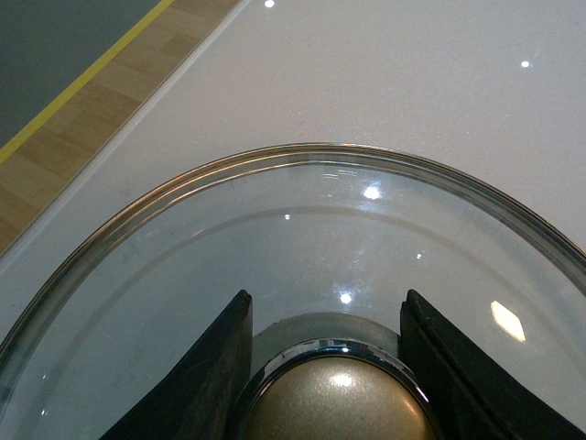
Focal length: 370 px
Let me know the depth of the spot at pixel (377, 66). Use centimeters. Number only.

23.3

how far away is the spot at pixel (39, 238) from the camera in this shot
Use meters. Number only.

0.189

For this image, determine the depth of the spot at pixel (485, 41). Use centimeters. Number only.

23.9

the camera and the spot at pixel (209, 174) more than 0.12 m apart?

yep

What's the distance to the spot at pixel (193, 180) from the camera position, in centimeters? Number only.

16.4

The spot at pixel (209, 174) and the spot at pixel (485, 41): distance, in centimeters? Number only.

20.6

